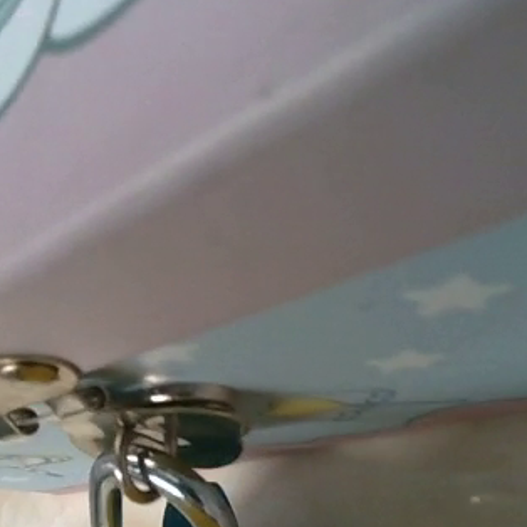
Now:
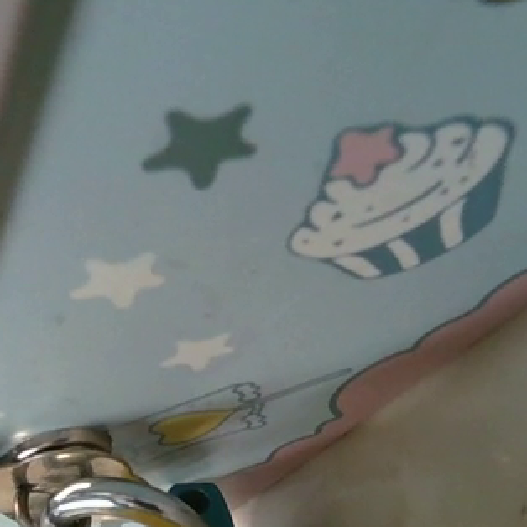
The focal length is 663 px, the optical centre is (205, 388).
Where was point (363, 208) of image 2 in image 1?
moved
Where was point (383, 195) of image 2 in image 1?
moved
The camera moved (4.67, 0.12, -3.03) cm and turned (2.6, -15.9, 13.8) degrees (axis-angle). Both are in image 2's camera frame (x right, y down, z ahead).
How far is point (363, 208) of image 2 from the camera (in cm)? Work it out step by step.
Match in image 1: it moved, so can't triangulate
Estimated depth ≈ 5.4 cm
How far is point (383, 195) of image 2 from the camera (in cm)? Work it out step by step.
Match in image 1: it moved, so can't triangulate
Estimated depth ≈ 5.3 cm
